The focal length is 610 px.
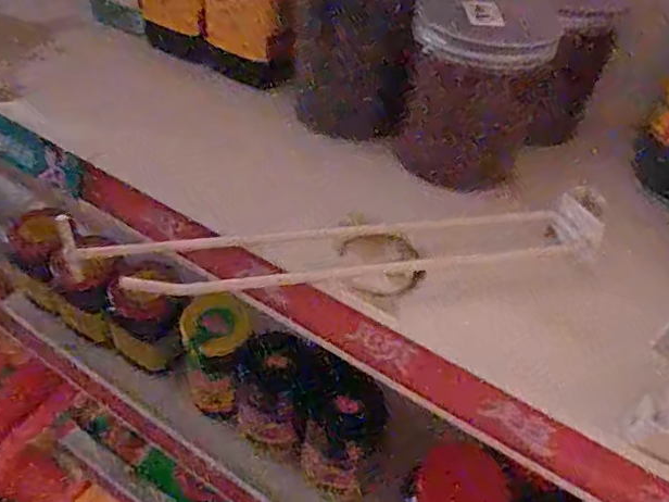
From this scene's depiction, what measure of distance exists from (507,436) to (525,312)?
0.211ft

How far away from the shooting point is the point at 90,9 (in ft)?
1.680

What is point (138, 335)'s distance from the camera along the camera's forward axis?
646mm

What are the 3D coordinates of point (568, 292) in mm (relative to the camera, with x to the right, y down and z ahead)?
(125, 22, 324)

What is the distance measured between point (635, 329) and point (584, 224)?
0.213 feet

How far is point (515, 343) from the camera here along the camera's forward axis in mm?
311

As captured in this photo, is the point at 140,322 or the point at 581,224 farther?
the point at 140,322

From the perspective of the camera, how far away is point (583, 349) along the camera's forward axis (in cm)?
31.0

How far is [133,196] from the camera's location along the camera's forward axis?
1.375 feet

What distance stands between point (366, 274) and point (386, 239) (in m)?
0.036

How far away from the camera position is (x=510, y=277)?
32.6 centimetres

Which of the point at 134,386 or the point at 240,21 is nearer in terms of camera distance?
the point at 240,21

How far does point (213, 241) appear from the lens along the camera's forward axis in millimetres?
323

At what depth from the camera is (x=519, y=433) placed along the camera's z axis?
0.950 ft

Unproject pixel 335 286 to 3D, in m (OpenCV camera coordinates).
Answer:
(0.000, 0.018, 0.313)

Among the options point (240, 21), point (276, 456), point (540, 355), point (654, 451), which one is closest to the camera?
point (654, 451)

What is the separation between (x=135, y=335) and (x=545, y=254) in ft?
1.516

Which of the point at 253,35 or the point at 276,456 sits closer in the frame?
the point at 253,35

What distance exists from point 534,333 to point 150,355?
45.7 centimetres

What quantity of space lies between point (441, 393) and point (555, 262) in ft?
0.317

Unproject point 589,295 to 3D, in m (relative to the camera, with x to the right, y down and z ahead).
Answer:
(0.135, 0.023, 0.323)

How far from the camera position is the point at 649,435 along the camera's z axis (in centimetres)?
25.8

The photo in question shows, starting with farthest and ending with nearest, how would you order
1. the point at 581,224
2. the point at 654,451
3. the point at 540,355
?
the point at 581,224, the point at 540,355, the point at 654,451
